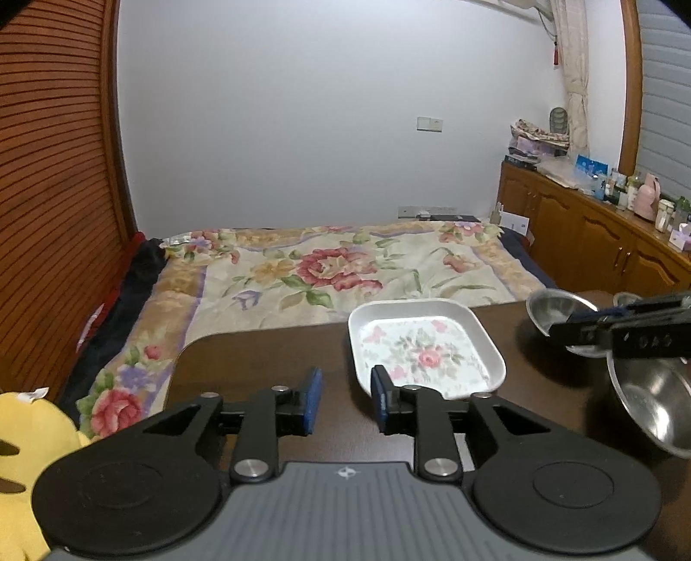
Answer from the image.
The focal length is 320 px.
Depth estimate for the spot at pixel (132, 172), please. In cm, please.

162.5 centimetres

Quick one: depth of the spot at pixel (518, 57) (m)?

1.554 metres

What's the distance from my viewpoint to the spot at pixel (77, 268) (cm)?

63.7 centimetres

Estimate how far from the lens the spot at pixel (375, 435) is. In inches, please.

10.1 inches

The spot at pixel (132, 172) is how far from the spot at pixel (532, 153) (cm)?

262.2 centimetres

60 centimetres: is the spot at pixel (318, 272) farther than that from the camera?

yes

